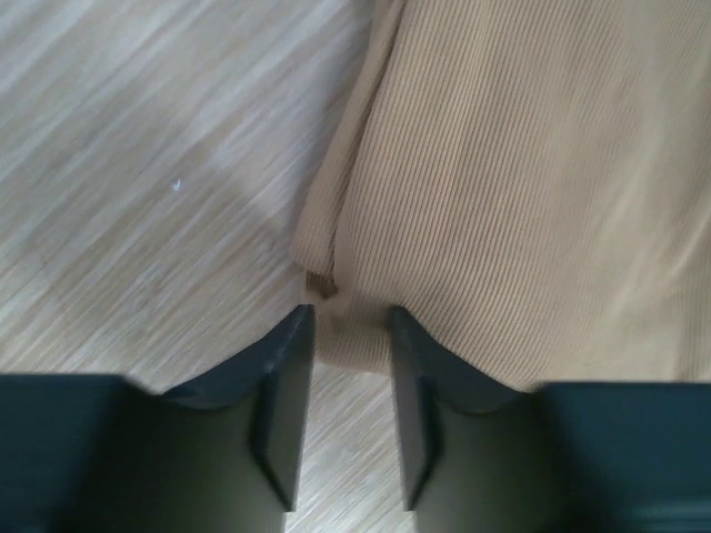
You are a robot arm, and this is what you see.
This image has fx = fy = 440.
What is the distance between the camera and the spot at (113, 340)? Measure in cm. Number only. 16.4
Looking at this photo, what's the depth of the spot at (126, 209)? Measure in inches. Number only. 6.1
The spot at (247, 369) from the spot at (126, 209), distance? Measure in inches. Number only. 3.9
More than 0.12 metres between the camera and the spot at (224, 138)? Yes
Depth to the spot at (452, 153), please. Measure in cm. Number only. 13.4
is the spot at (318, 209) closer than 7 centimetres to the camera No
